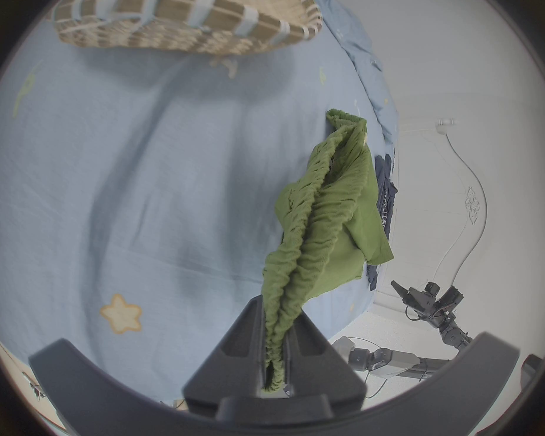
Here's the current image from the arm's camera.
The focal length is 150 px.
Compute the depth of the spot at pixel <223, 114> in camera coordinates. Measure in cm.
12.0

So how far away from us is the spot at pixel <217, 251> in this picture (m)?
0.132

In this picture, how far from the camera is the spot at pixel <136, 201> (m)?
0.085

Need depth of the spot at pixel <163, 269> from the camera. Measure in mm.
101

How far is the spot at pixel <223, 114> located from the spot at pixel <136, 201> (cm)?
10.3

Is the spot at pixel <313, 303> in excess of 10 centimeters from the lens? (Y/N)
Y

